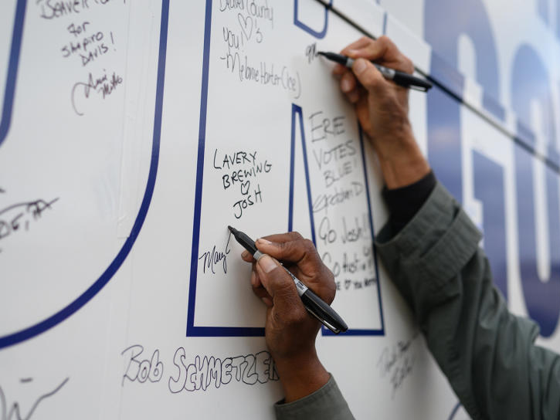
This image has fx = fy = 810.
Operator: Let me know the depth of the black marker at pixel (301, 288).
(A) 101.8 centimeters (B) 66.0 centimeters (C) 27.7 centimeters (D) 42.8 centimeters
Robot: (B) 66.0 centimeters
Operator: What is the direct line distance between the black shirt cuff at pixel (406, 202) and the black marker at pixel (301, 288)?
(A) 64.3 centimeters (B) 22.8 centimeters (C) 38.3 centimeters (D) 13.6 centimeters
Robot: (B) 22.8 centimeters
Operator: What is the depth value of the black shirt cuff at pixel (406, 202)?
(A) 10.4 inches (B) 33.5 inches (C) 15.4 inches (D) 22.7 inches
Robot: (B) 33.5 inches
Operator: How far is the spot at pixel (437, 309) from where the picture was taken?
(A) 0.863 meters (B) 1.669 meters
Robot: (A) 0.863 meters
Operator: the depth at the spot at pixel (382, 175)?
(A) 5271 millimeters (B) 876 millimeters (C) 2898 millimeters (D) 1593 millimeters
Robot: (B) 876 millimeters
